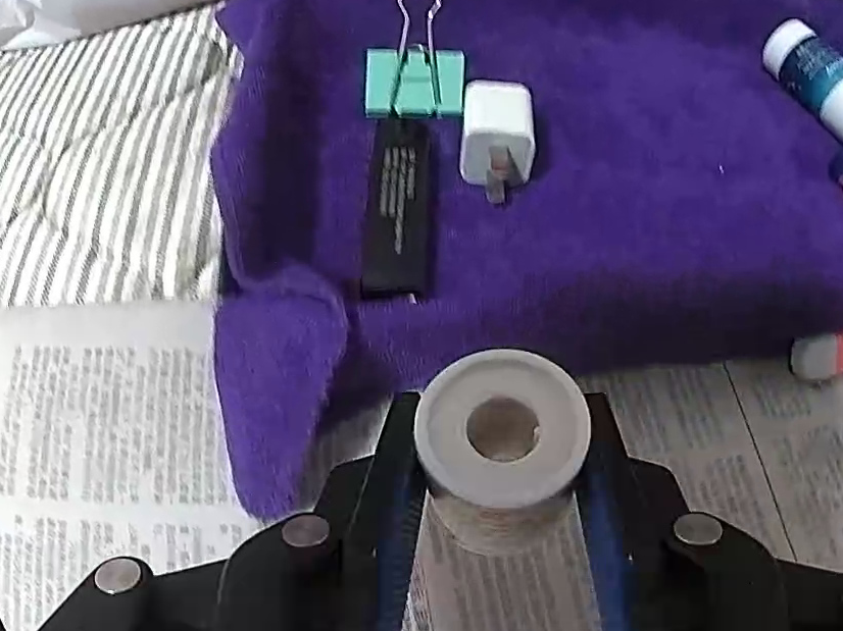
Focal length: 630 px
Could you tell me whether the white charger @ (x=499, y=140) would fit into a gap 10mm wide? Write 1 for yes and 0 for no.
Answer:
0
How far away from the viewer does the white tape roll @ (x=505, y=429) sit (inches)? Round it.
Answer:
4in.
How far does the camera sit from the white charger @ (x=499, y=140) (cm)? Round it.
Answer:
22cm.
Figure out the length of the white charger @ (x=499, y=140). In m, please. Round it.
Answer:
0.05m.
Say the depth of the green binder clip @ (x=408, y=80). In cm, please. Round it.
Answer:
25cm.
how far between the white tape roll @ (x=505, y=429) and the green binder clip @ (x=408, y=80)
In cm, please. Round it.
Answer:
18cm.
